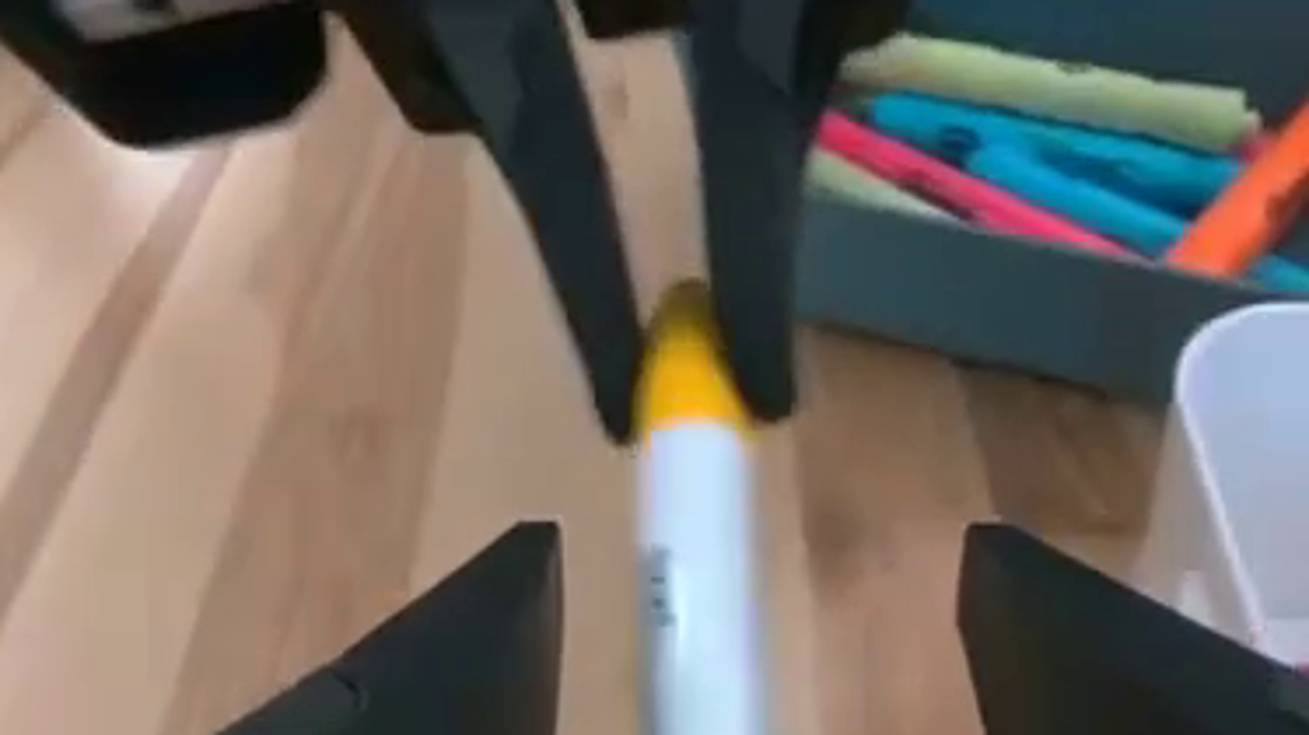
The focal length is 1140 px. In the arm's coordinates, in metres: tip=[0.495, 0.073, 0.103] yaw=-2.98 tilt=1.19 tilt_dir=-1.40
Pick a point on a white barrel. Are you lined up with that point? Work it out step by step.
White barrel: at (694, 677)
Going straight down, the gripper lands at: (767, 558)
Error right in the picture ≈ -0.008 m
Error up in the picture ≈ -0.015 m
Picture right, in the arm's axes = (cos(yaw), sin(yaw)) = (cos(-2.98), sin(-2.98)) = (-0.987, -0.161)
Picture up, in the arm's axes = (-sin(yaw), cos(yaw)) = (0.161, -0.987)
Move = error right × picture right + error up × picture up = -0.008 × (-0.987, -0.161) + (-0.015) × (0.161, -0.987) = (0.005, 0.016) m
Target = tip + move = (0.495, 0.073) + (0.005, 0.016) = (0.500, 0.089) m
Length of the move = √(0.005² + 0.016²) = 0.017 m
Lined up (within 0.02 m)? 0.017 < 0.02, so yes
